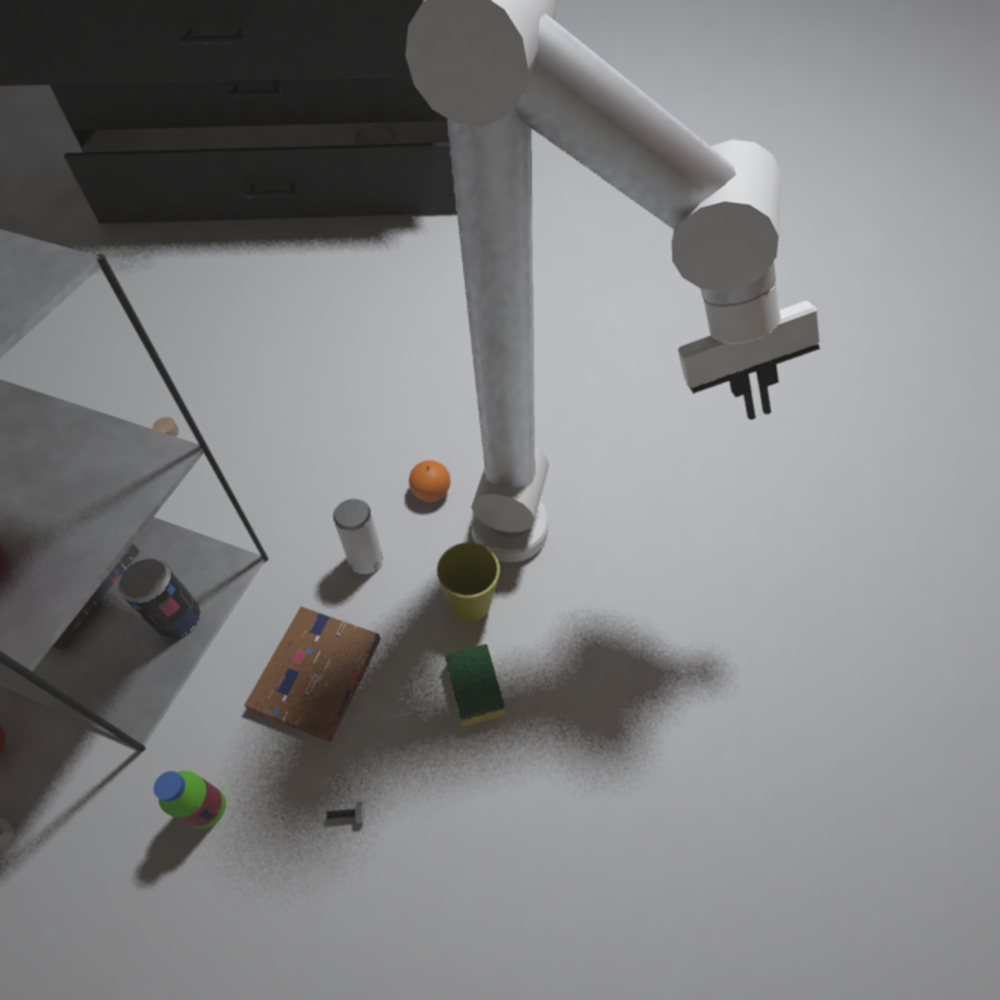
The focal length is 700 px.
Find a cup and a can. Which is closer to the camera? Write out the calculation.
Cup: at (468, 578), depth ≈ 103.8 cm
Can: at (159, 597), depth ≈ 90.9 cm
Depths: 90.9 < 103.8
Closer: can
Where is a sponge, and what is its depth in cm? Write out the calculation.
Pixel: (475, 685)
Endpoints: (465, 649), (484, 720)
Size in the image = sqrt((484 - 465)^2 + (720 - 649)^2) = 73 px
True size ≈ 9.7 cm
Depth = focal length * true size / size in the image = 700 * 9.7 / 73 = 93.0 cm
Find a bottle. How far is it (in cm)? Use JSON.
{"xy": [190, 798], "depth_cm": 79.3}
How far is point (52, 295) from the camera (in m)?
0.597
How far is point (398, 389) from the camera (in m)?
1.281
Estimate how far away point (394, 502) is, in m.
1.140
